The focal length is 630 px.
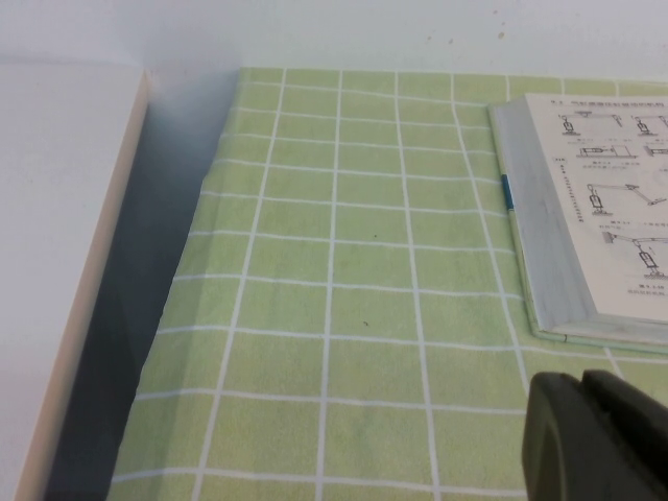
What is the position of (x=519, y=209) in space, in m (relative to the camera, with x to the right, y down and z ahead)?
(0.128, -0.034, 0.430)

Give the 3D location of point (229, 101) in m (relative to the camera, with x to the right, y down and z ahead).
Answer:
(-0.096, -0.150, 0.600)

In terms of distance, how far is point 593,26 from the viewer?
563mm

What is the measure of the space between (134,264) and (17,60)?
254 millimetres

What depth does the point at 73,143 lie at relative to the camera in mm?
480

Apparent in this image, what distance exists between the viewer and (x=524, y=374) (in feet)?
1.065

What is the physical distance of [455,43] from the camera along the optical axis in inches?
22.44

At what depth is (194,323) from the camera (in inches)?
13.54

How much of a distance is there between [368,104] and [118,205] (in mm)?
230

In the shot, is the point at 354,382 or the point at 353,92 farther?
the point at 353,92

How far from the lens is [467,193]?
0.449m

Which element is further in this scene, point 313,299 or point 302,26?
point 302,26

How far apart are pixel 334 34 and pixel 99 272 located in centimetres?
30.7

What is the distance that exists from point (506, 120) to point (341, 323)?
274 mm

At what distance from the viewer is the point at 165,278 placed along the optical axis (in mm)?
751

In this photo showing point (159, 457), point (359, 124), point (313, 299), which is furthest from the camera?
point (359, 124)

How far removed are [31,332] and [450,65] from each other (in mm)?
425

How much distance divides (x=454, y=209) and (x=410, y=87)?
182 millimetres

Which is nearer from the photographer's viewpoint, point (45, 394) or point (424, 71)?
point (45, 394)

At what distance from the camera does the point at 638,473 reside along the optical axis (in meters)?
0.078

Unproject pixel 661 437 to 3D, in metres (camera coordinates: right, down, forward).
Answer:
(0.045, 0.024, 0.086)

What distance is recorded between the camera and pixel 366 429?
296mm

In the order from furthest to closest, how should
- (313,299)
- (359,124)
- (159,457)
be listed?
(359,124) > (313,299) > (159,457)
